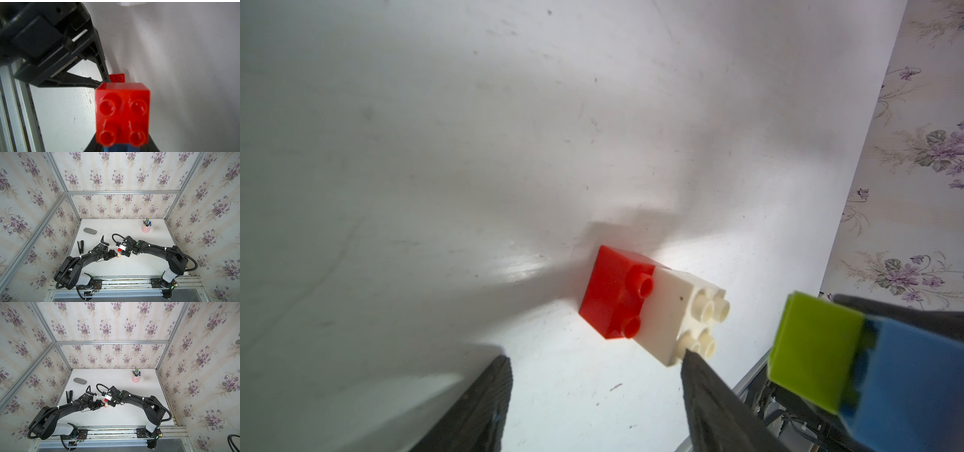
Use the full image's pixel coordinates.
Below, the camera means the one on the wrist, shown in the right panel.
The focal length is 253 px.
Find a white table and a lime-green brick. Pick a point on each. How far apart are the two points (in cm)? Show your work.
White table: at (416, 157), depth ≈ 6.2 cm
Lime-green brick: at (808, 353), depth ≈ 8.5 cm
Difference across the image ≈ 12.9 cm
Depth difference = 8.5 - 6.2 = 2.3 cm
Straight-line distance = √(difference across the image² + depth difference²) = √(12.9² + 2.3²) = 13.1 cm
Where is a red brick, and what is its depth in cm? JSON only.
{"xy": [612, 292], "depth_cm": 10.2}
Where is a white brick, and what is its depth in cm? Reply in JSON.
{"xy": [682, 313], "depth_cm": 9.5}
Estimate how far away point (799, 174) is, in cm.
24.3
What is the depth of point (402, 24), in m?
0.055
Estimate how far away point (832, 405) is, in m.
0.080
